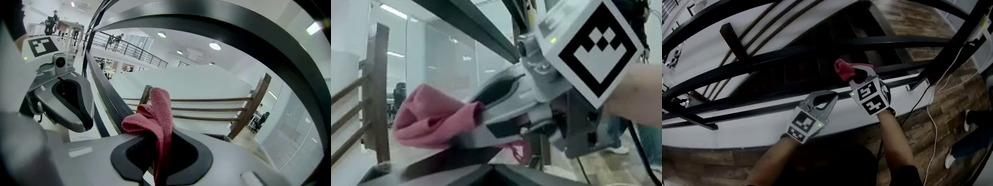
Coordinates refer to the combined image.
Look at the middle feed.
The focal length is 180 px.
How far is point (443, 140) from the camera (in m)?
0.165
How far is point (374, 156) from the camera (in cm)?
118.2
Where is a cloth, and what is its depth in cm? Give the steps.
Pixel: (430, 116)
Edges: (427, 147), (446, 95)
Size in pixels = sqrt((446 - 427)**2 + (147 - 95)**2) = 55 px
Real size ~ 5.6 cm
Distance from the camera = focal length * real size / size in pixels = 180 * 5.6 / 55 = 18.3 cm
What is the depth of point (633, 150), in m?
1.123
